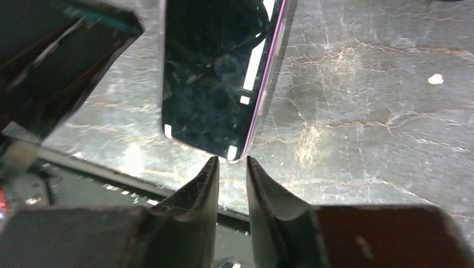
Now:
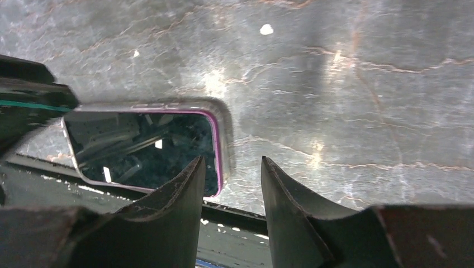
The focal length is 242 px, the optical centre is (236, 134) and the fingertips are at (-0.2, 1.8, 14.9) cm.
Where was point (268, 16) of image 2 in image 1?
[444, 66]
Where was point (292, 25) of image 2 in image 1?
[468, 80]
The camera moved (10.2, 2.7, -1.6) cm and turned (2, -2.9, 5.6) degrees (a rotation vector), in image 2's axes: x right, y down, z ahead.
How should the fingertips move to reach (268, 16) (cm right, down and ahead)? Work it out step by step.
In image 1: (444, 66)
Lens distortion: small
Without the rotation = (444, 66) rotated by (-2, 2.9, -5.6) degrees = (456, 51)
Shift in x = 456 - 268 = 188 px
Pixels from centre = 456 - 236 = 220 px
Depth = (focal length * move right - pixels from centre * move ahead) / shift = (242 * 10.2 - 220 * (-1.6)) / 188 = (2468.4 - (-352)) / 188 = 2820.4 / 188 = 15.0 cm
Right of the camera = (x - centre x) * depth / focal length = (268 - 236) * 15.0 / 242 = 2.0 cm
Down from the camera = (y - centre y) * depth / focal length = (16 - 134) * 15.0 / 242 = -7.3 cm
Offset = (right, down, depth) - fingertips = (2.0, -7.3, 15.0) - (-0.2, 1.8, 14.9) = (2.2, -9.1, 0.1) cm
Between the fingers? no
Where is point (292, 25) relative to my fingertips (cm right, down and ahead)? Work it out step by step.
In image 1: (468, 80)
Lens distortion: small
Without the rotation = (468, 80) rotated by (-2, 2.9, -5.6) degrees = (484, 62)
Shift in x = 484 - 292 = 192 px
Pixels from centre = 484 - 236 = 248 px
Depth = (focal length * move right - pixels from centre * move ahead) / shift = (242 * 10.2 - 248 * (-1.6)) / 192 = (2468.4 - (-396.8)) / 192 = 2865.2 / 192 = 14.9 cm
Right of the camera = (x - centre x) * depth / focal length = (292 - 236) * 14.9 / 242 = 3.4 cm
Down from the camera = (y - centre y) * depth / focal length = (25 - 134) * 14.9 / 242 = -6.7 cm
Offset = (right, down, depth) - fingertips = (3.4, -6.7, 14.9) - (-0.2, 1.8, 14.9) = (3.6, -8.5, 0.0) cm
Between the fingers? no
